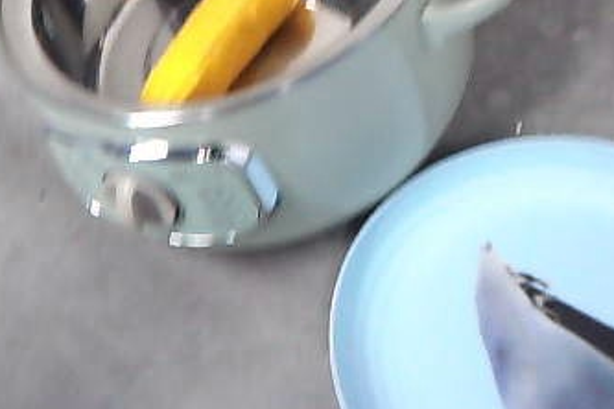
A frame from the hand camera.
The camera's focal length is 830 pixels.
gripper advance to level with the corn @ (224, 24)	31.7 centimeters
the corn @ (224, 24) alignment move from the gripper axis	Right 1.5 centimeters, then down 3.7 centimeters
